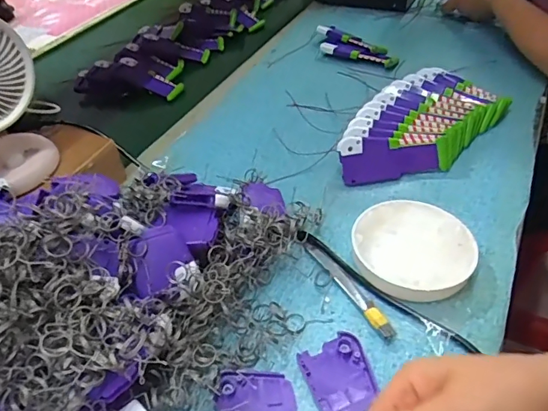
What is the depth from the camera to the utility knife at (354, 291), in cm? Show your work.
Edge pixels: (305, 241), (389, 340)
Physical size across the view ~ 11.9 cm
Apparent size = sqrt((389 - 305)**2 + (340 - 241)**2) = 130 px
Focal length ~ 450 px
Depth = focal length * physical size / apparent size = 450 * 11.9 / 130 = 41.2 cm
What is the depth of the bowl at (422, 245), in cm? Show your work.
Edge pixels: (352, 249), (478, 249)
Physical size across the view ~ 11.8 cm
Apparent size = 478 - 352 = 126 px
Depth = focal length * physical size / apparent size = 450 * 11.8 / 126 = 42.1 cm
